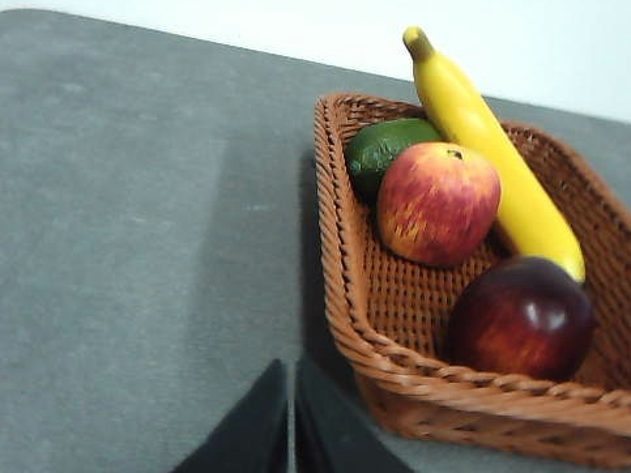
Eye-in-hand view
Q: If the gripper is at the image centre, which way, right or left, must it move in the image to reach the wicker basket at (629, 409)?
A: right
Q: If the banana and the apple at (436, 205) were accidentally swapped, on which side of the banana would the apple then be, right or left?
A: right
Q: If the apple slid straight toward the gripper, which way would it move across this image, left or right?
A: left
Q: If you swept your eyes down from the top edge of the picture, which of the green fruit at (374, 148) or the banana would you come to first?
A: the green fruit
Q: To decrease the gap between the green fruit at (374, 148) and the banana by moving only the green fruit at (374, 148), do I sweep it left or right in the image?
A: right
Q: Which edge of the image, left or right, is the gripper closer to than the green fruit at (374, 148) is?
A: left
